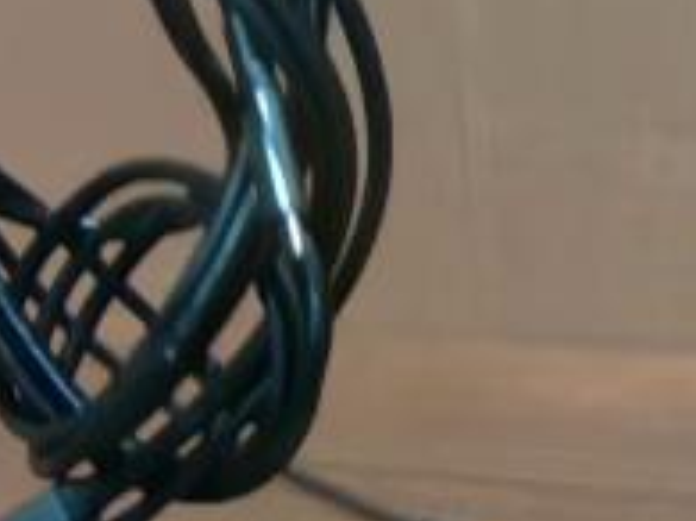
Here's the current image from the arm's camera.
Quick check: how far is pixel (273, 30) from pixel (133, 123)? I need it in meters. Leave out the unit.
0.606
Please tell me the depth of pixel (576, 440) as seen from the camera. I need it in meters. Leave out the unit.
0.559
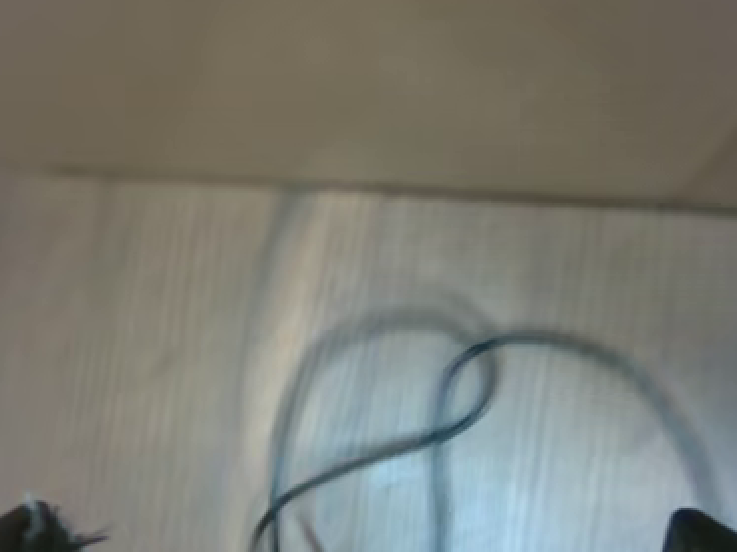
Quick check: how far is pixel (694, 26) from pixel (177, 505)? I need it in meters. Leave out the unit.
0.374
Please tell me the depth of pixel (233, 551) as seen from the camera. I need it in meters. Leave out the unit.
0.387
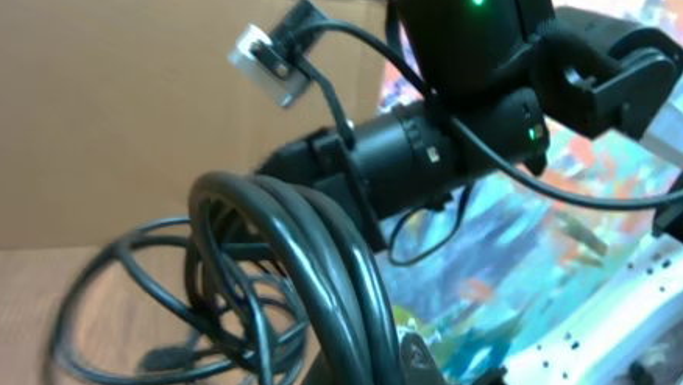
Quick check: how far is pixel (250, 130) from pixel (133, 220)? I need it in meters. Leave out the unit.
0.242
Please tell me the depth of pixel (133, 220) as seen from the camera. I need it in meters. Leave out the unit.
0.860
